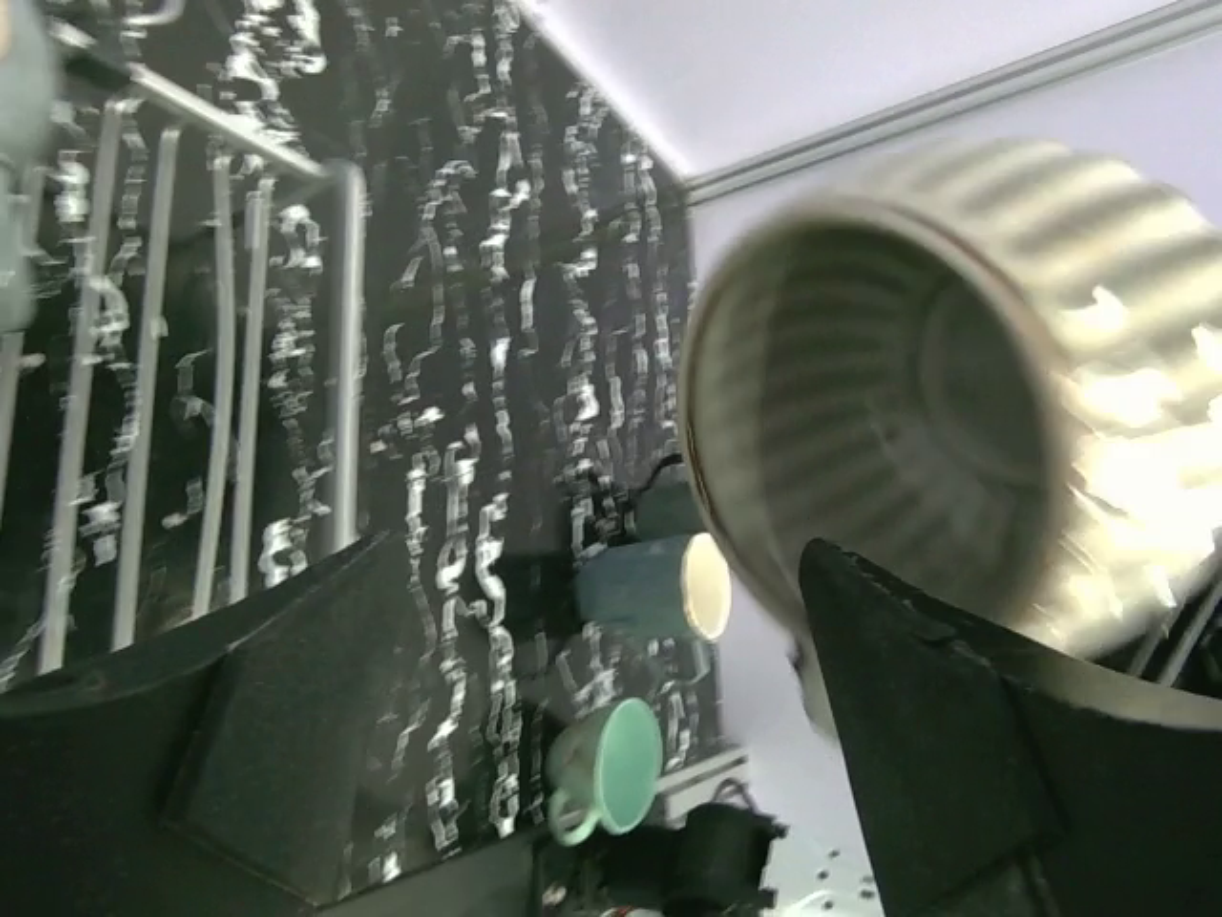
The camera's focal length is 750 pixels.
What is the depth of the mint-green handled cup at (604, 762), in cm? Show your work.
True size ≈ 8.4 cm
Edges: (602, 708), (607, 830)
Size in pixels = √((607 - 602)² + (830 - 708)²) = 122 px
Depth = focal length × true size / size in pixels = 750 × 8.4 / 122 = 51.6 cm
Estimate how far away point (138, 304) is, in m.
0.36
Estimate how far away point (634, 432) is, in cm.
76.4
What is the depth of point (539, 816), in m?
0.55
